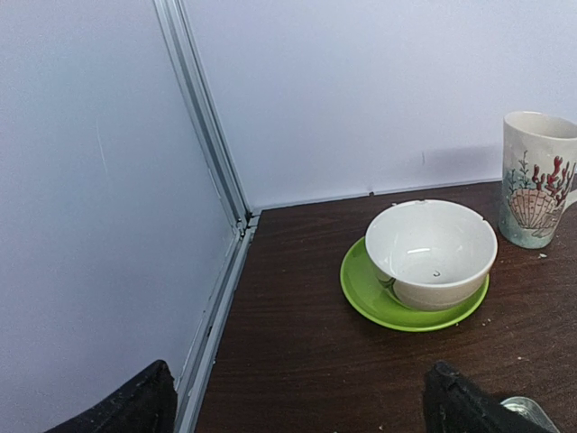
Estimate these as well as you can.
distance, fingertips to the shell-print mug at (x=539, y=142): 29 centimeters
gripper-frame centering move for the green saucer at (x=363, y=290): 6 centimeters right and 9 centimeters down
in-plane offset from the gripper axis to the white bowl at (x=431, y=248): 14 centimeters right and 5 centimeters down
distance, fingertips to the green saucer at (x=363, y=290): 21 centimeters
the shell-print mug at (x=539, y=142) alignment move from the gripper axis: 22 centimeters right and 7 centimeters up
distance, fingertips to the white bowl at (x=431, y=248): 24 centimeters
